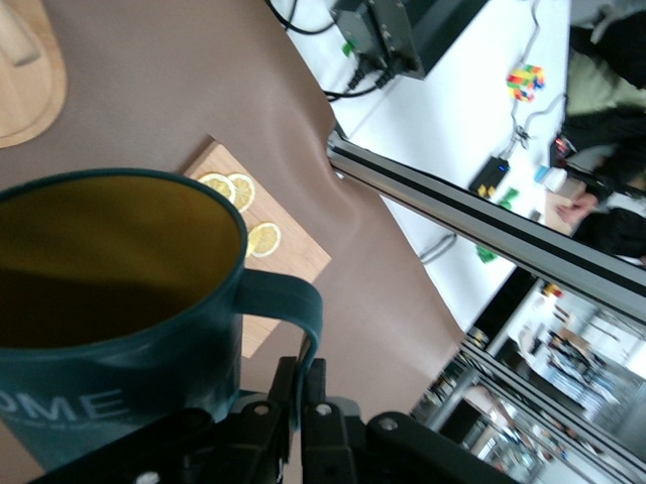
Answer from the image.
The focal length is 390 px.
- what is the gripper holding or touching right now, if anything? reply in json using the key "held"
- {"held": "teal mug"}
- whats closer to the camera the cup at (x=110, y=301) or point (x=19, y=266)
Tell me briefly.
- Point (x=19, y=266), I think.
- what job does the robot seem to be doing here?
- moving a mug by its handle
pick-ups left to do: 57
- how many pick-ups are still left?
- there are 57 pick-ups left to do.
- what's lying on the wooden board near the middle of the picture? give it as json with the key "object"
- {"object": "lemon slices"}
